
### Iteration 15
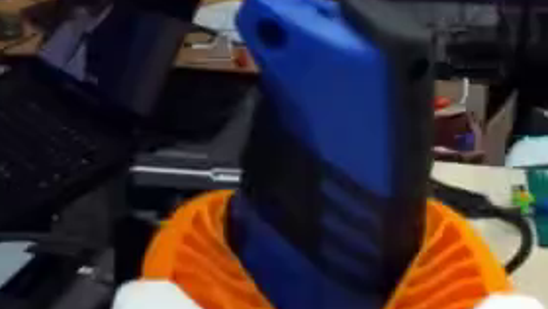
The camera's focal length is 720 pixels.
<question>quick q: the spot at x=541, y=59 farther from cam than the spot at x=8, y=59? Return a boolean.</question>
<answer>True</answer>
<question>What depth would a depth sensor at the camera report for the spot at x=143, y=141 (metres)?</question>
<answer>0.931 meters</answer>
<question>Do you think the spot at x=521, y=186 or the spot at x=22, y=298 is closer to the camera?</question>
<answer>The spot at x=22, y=298</answer>

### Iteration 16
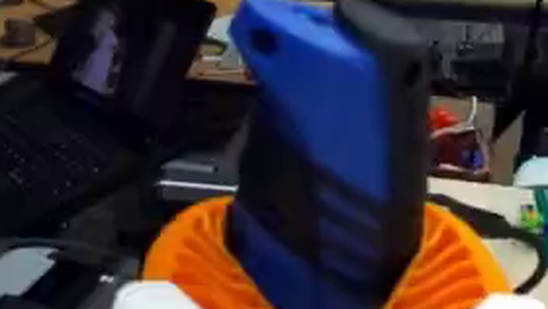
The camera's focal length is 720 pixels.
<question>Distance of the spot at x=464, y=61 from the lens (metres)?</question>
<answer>2.880 meters</answer>
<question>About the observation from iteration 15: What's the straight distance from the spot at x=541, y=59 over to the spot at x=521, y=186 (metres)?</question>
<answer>1.809 meters</answer>

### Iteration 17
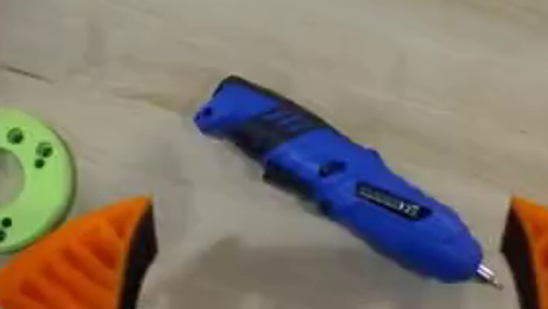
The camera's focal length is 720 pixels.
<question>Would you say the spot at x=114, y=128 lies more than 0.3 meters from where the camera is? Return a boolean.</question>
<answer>True</answer>
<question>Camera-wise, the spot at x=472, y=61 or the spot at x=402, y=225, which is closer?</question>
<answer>The spot at x=402, y=225</answer>
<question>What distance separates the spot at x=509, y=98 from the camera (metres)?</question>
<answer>0.503 meters</answer>
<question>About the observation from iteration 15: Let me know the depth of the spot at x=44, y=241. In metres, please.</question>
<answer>0.404 meters</answer>
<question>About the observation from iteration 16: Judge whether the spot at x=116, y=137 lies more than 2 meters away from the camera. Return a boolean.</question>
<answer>False</answer>

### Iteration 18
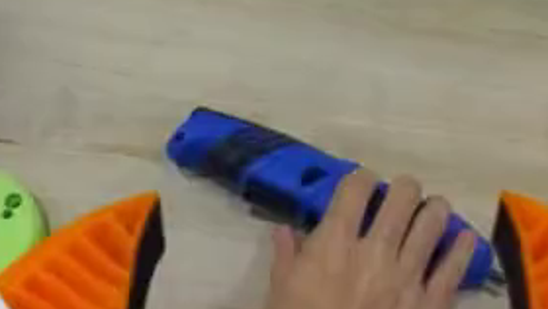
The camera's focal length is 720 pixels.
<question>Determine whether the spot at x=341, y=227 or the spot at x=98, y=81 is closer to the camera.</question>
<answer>The spot at x=341, y=227</answer>
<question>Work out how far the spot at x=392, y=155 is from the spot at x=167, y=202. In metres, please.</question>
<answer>0.156 meters</answer>
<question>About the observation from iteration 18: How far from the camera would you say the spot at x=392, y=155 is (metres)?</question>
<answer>0.492 meters</answer>
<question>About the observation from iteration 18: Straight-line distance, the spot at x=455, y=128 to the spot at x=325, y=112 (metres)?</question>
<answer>0.092 meters</answer>
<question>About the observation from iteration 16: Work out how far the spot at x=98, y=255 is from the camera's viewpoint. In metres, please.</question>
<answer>0.411 meters</answer>
